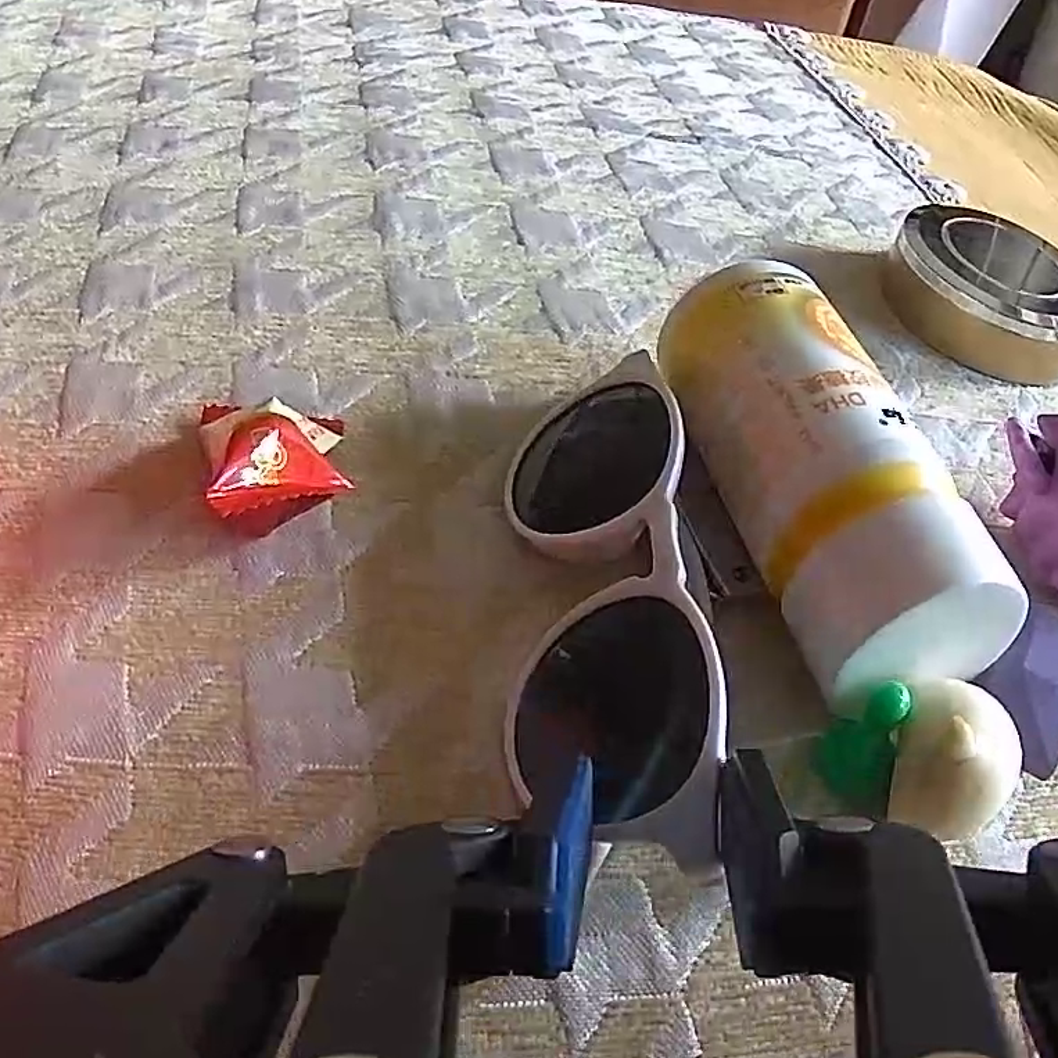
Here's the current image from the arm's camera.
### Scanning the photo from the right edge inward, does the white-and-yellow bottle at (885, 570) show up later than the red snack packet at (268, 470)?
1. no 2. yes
1

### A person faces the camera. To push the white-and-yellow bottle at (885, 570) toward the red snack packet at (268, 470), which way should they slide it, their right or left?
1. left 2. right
2

